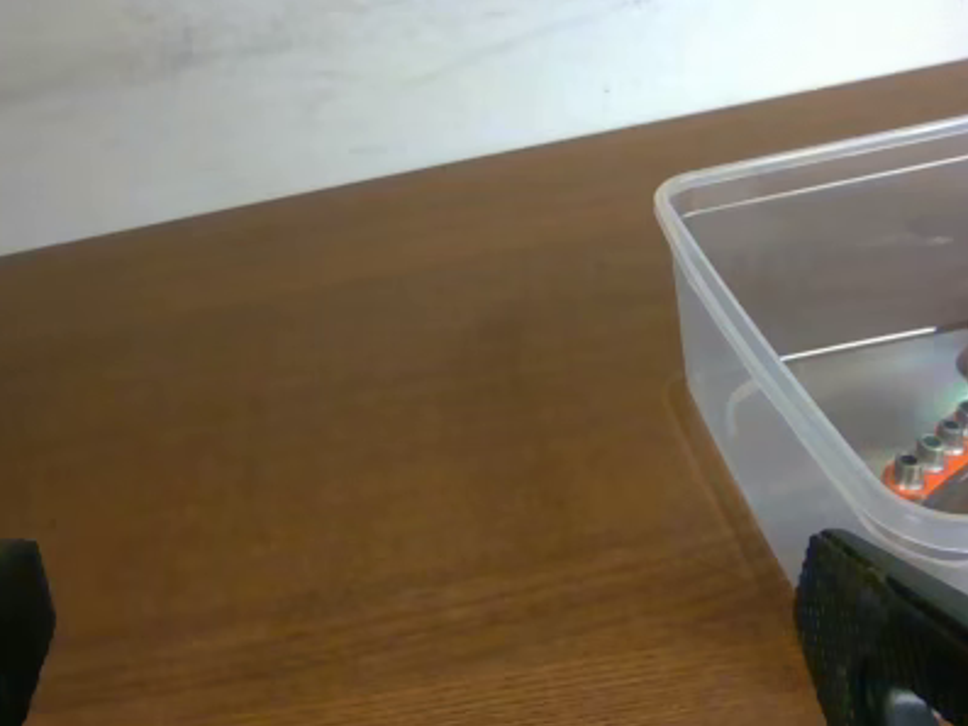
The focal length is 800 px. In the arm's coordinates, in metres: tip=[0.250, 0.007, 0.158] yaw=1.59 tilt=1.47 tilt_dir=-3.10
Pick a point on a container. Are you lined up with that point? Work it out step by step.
Container: at (847, 242)
Spot straight below the gripper: below the image
Offset right in the image ≈ 0.159 m
Offset up in the image ≈ 0.231 m
Image right, in the arm's axes = (cos(yaw), sin(yaw)) = (cos(1.59), sin(1.59)) = (-0.019, 1.000)
Image up, in the arm's axes = (-sin(yaw), cos(yaw)) = (-1.000, -0.019)
Move = offset right · image right + offset up · image up = 0.159 · (-0.019, 1.000) + 0.231 · (-1.000, -0.019) = (-0.234, 0.155) m
New position = tip + move = (0.250, 0.007) + (-0.234, 0.155) = (0.016, 0.162) m
Distance to move = √((-0.234)² + 0.155²) = 0.281 m
Lined up (within 0.02 m)? 0.281 ≥ 0.02, so no
